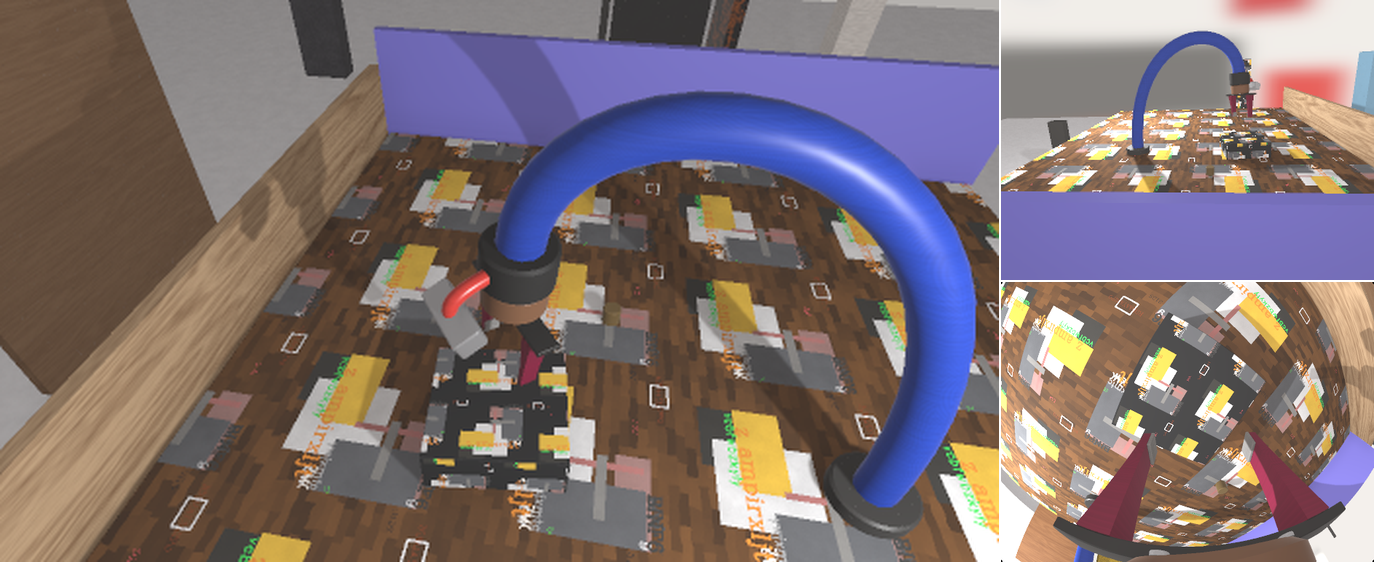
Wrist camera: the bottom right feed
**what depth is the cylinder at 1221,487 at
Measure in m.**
around 0.305 m

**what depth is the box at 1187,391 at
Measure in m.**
around 0.168 m

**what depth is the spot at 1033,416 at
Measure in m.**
around 0.198 m

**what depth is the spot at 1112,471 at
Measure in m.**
around 0.279 m

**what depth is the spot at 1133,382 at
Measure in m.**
around 0.156 m

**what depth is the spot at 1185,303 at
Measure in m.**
around 0.165 m

